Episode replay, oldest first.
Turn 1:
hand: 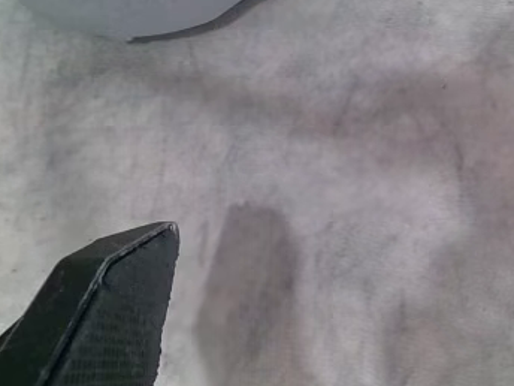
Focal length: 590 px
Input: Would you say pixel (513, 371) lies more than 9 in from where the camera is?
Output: no
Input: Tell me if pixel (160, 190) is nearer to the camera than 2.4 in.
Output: no
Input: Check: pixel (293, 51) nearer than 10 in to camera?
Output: yes
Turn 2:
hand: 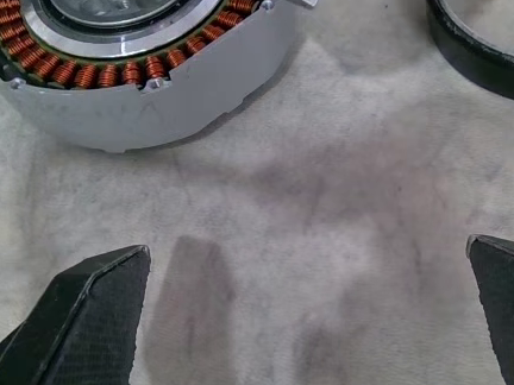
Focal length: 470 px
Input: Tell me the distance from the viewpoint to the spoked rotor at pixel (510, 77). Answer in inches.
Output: 5.0 in
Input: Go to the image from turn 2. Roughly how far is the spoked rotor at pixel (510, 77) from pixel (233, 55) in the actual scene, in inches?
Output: 3.0 in
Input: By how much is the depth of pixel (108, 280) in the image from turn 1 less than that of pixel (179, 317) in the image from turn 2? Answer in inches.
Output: 1.6 in
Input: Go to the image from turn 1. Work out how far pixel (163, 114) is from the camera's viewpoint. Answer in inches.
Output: 5.8 in
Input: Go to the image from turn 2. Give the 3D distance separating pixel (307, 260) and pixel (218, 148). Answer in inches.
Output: 1.7 in
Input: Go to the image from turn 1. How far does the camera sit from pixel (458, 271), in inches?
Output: 4.6 in
